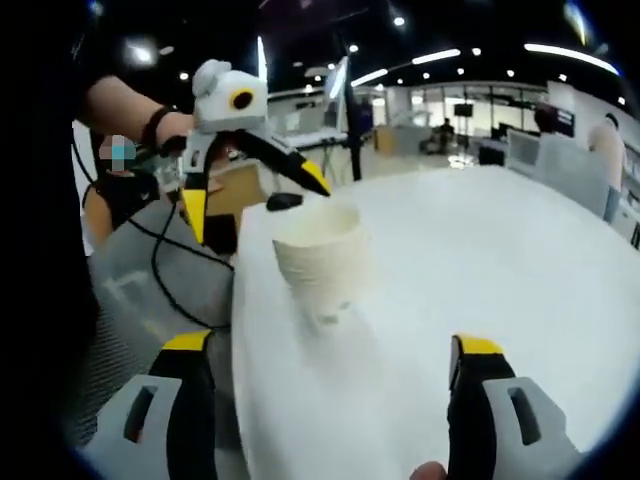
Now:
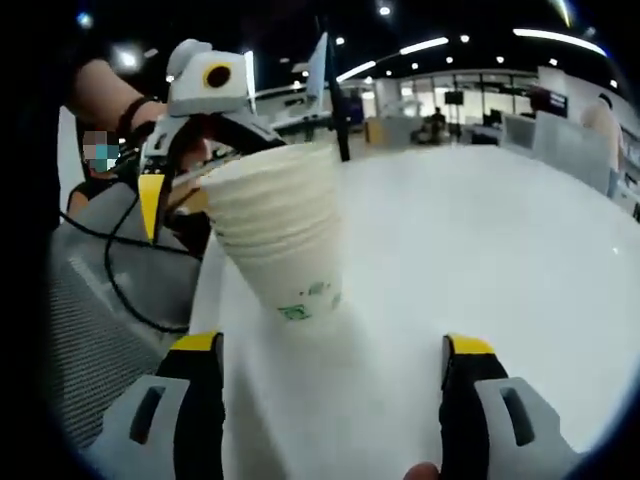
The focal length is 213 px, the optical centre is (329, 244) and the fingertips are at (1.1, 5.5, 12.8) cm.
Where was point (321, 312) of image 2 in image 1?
[342, 317]
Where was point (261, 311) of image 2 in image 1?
[289, 316]
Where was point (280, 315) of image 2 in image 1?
[305, 319]
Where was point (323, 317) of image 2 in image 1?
[344, 321]
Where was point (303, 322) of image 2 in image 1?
[326, 325]
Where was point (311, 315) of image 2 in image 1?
[334, 319]
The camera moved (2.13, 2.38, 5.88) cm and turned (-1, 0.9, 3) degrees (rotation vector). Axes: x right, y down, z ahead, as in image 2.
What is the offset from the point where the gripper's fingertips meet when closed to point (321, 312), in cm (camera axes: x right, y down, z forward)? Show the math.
Same point in image 1: (342, 317)
Lens distortion: too large to triangulate
Depth ≈ 13.7 cm
Right of the camera ≈ -0.6 cm
Down from the camera ≈ 4.6 cm
From the fingertips = (right, down, depth) − fingertips = (-0.6, 4.6, 13.7) − (1.1, 5.5, 12.8) = (-1.7, -0.9, 0.9) cm
Would closing now pinch that exact spot? maybe
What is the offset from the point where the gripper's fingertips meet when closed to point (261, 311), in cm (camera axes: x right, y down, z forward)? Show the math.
Same point in image 1: (289, 316)
Lens distortion: too large to triangulate
Depth ≈ 16.5 cm
Right of the camera ≈ -5.7 cm
Down from the camera ≈ 5.6 cm
From the fingertips = (right, down, depth) − fingertips = (-5.7, 5.6, 16.5) − (1.1, 5.5, 12.8) = (-6.8, 0.1, 3.7) cm
Would closing now pinch that exact spot? no
